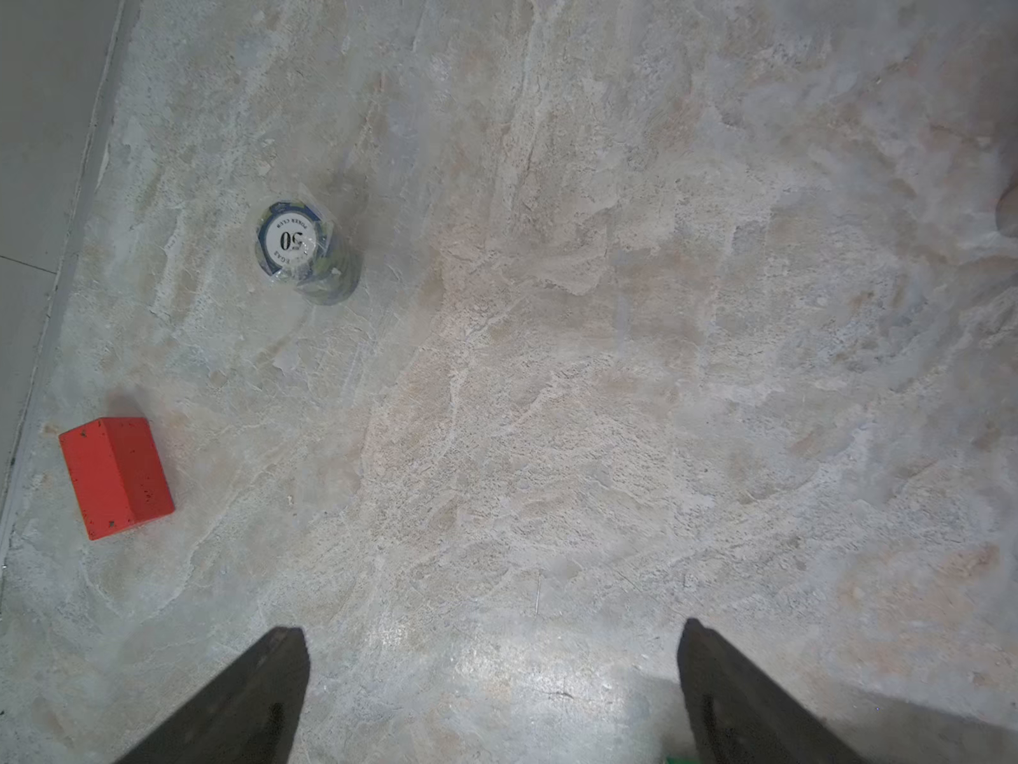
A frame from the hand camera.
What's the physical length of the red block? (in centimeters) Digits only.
5.7
